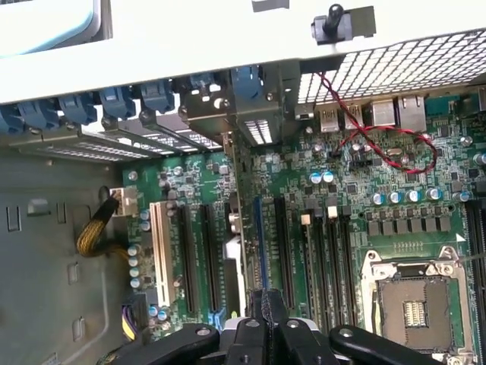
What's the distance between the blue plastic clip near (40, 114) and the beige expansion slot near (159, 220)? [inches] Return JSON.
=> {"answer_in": 5.0}
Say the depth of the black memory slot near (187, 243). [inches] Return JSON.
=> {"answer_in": 9.8}
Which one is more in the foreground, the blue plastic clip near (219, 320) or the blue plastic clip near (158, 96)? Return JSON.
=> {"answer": "blue plastic clip near (158, 96)"}
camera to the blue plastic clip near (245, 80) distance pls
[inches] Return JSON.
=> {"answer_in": 5.0}
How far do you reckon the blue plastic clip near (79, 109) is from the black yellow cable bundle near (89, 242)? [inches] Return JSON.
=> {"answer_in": 3.9}
